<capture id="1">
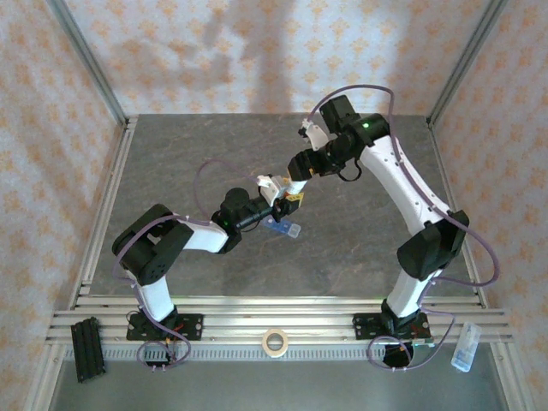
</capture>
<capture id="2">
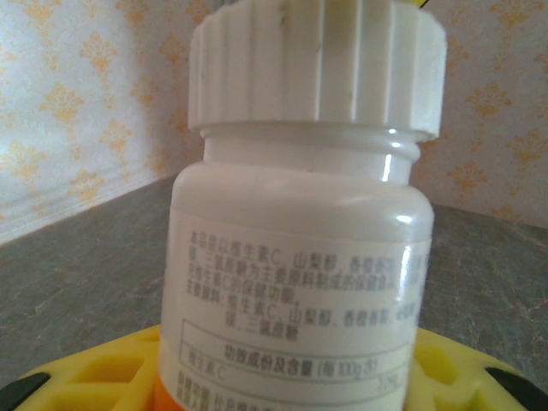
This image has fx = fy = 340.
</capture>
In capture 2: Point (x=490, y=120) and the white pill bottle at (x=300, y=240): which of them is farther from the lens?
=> point (x=490, y=120)
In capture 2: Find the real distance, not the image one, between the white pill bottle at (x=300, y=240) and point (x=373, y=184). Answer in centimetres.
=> 1.6
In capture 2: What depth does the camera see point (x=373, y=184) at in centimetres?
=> 5.5
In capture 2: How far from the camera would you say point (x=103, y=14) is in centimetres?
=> 48.2
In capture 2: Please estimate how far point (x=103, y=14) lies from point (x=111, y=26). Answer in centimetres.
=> 1.7
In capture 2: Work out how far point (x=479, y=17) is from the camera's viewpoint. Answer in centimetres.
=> 47.4
